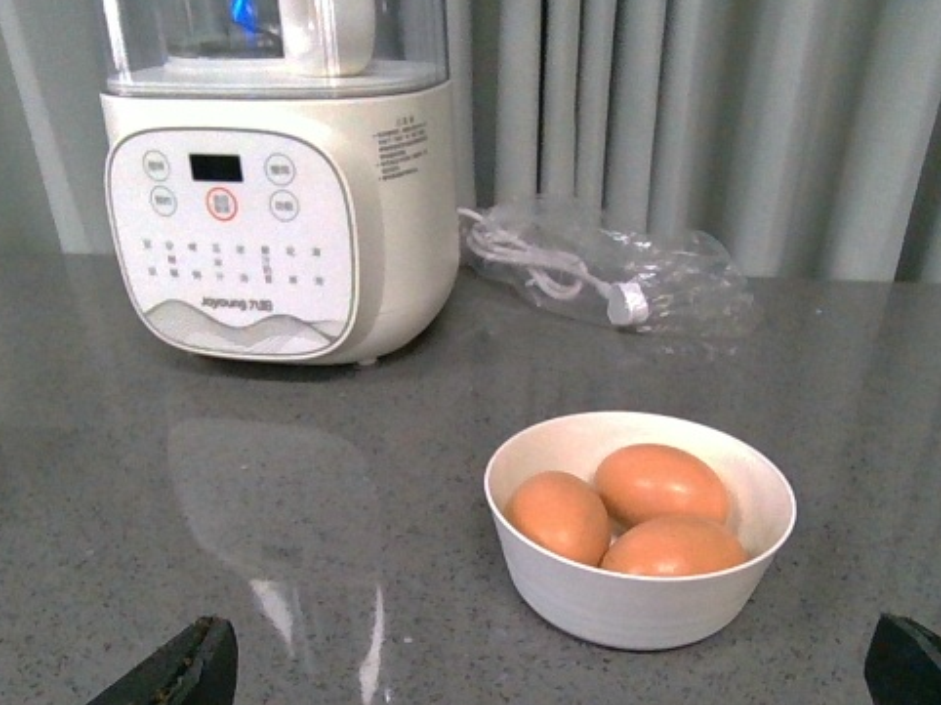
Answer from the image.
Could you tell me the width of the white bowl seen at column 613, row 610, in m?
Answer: 0.107 m
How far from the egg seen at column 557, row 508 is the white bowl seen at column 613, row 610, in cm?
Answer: 4.8 cm
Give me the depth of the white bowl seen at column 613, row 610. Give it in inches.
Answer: 10.6 in
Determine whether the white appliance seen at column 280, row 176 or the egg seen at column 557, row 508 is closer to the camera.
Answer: the egg
